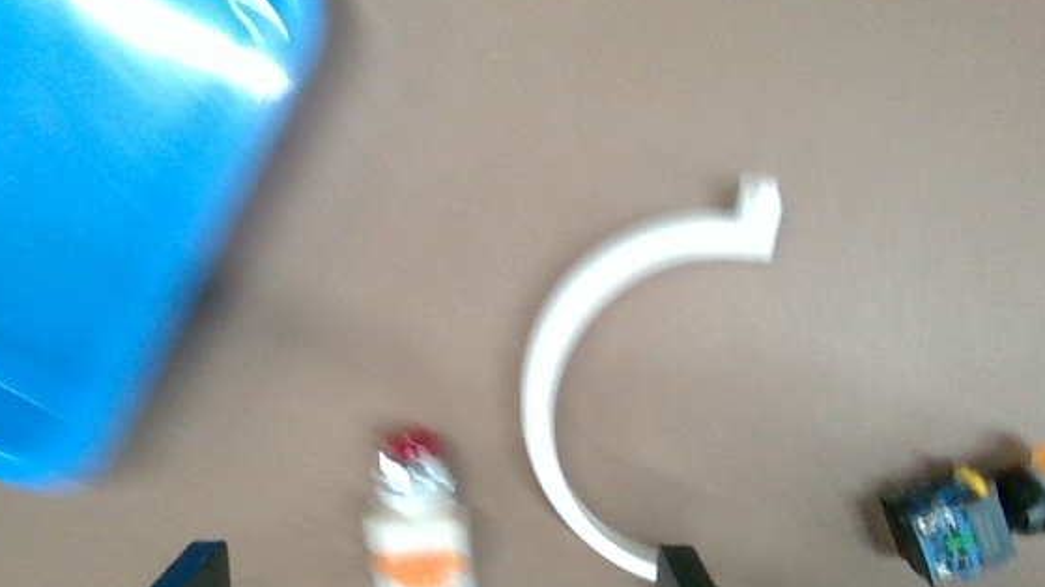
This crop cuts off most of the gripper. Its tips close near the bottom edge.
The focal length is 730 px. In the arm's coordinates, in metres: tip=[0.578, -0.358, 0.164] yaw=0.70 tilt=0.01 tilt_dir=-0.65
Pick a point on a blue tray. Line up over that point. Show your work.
Blue tray: at (105, 23)
Going straight down, the gripper lands at: (465, 408)
Offset right in the image: about -0.152 m
Offset up in the image: about 0.175 m
Image right, in the arm's axes = (cos(yaw), sin(yaw)) = (cos(0.70), sin(0.70)) = (0.765, 0.644)
Image up, in the arm's axes = (-sin(yaw), cos(yaw)) = (-0.644, 0.765)
Move = offset right * image right + offset up * image up = -0.152 * (0.765, 0.644) + 0.175 * (-0.644, 0.765) = (-0.229, 0.036) m
Goal = tip + move = (0.578, -0.358) + (-0.229, 0.036) = (0.349, -0.322) m
Distance to move = sqrt((-0.229)^2 + 0.036^2) = 0.232 m
Lined up to begin with (within 0.02 m)? 0.232 >= 0.02, so no
